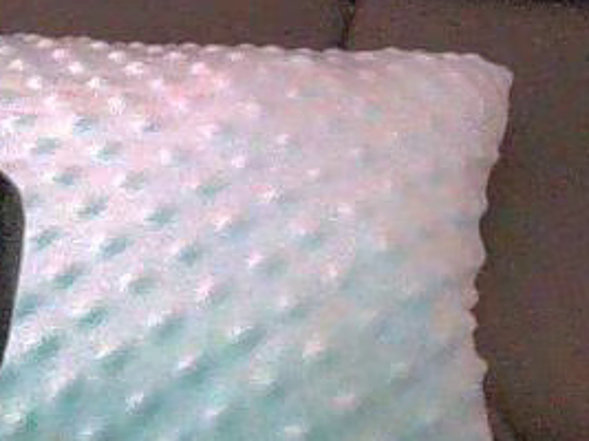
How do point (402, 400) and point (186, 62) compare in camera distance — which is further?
point (186, 62)

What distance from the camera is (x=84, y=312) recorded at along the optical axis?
320 mm

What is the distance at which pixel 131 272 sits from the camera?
0.324 m

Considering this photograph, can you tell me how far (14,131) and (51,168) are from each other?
0.029 m

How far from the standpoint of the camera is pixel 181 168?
0.346m

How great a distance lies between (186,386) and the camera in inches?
12.19

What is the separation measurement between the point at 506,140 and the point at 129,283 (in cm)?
25.2

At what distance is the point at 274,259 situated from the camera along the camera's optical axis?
32.4 cm

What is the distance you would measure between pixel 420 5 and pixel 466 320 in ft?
0.993

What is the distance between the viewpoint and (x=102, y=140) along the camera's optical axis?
0.357m

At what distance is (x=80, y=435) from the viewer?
0.315 m

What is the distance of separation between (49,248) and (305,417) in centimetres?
11.3

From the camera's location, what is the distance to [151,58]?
0.401 m

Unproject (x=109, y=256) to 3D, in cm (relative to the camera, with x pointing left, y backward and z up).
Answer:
(6.9, -32.8, -1.4)

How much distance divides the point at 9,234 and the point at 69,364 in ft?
0.763

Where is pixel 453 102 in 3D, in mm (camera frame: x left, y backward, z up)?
(-70, -399, 53)

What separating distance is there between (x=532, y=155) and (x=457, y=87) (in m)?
0.096

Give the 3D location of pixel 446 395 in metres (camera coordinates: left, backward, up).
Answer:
(-0.053, -0.319, -0.061)

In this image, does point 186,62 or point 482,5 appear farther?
point 482,5

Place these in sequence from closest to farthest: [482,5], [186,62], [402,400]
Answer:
1. [402,400]
2. [186,62]
3. [482,5]

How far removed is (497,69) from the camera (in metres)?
0.441

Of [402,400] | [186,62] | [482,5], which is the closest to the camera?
[402,400]
